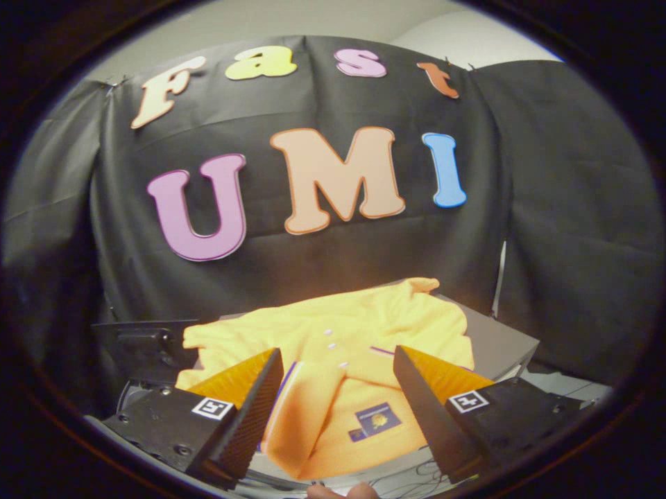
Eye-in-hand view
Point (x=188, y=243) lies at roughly 52.8 centimeters from the camera.
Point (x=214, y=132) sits 47.6 centimeters from the camera.
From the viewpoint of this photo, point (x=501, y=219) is 74.8 centimeters away.
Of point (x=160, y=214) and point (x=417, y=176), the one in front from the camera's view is point (x=160, y=214).
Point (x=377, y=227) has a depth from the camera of 63.0 centimeters.
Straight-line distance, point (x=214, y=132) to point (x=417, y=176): 60.6 centimeters.
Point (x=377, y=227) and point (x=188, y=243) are 52.9 centimeters apart.
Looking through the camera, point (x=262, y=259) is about 58.0 centimeters away.
